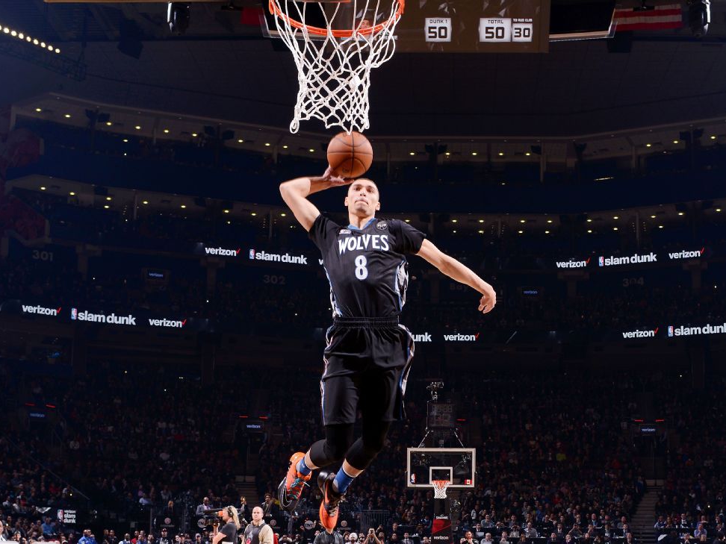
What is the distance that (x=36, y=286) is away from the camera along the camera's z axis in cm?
4024

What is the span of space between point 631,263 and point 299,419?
1587 cm

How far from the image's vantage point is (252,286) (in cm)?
4549

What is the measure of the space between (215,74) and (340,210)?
908cm

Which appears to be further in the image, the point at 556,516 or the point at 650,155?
the point at 650,155

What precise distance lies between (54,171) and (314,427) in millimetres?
15695

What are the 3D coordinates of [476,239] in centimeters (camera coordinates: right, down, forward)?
(555, -158, 4810)

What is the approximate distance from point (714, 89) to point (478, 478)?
20.0 meters

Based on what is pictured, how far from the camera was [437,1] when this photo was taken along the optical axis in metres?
13.8

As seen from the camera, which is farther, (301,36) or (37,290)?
(37,290)

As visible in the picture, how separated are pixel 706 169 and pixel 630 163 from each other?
15.2 feet

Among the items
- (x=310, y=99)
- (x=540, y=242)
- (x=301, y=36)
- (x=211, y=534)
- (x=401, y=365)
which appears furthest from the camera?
(x=540, y=242)

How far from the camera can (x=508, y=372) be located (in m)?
45.1

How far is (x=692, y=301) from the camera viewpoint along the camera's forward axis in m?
42.5

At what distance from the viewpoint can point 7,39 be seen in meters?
35.2

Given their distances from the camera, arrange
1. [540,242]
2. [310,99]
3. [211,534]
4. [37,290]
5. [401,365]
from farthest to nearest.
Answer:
[540,242] → [37,290] → [211,534] → [310,99] → [401,365]

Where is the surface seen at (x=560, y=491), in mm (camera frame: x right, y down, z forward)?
(7146, 7953, 35595)

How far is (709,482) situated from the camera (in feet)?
116

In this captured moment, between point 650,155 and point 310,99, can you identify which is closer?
point 310,99

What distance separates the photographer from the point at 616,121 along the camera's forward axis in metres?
44.7

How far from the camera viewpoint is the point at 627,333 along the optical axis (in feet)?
137

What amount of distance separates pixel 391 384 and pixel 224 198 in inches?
1470

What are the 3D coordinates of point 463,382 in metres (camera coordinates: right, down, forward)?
(4.50, 4.96, 43.90)
